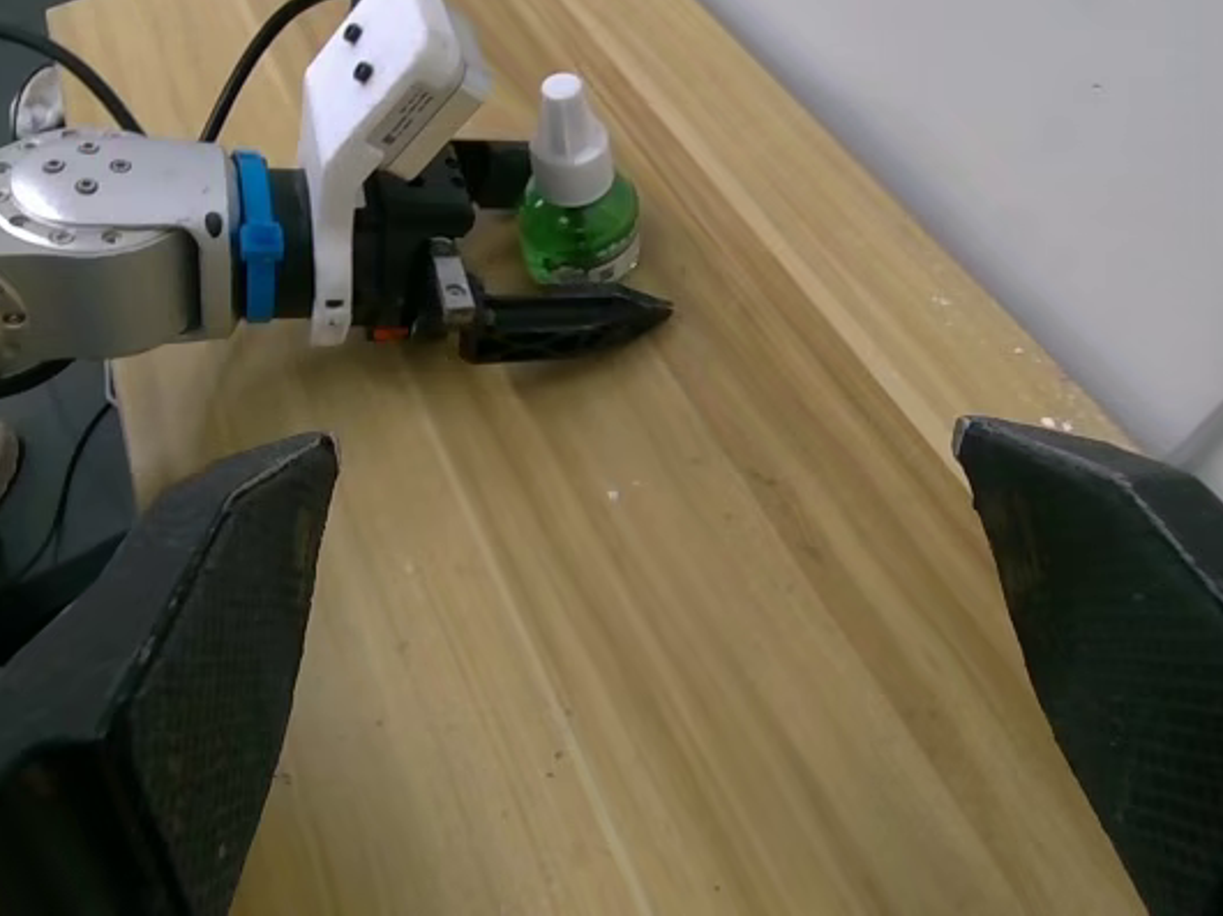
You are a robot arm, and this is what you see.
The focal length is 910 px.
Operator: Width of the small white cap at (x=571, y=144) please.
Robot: Approximately 2.6 cm
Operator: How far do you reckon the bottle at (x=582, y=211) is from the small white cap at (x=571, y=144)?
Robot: Approximately 2.6 cm
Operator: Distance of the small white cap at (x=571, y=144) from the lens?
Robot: Approximately 30.0 cm
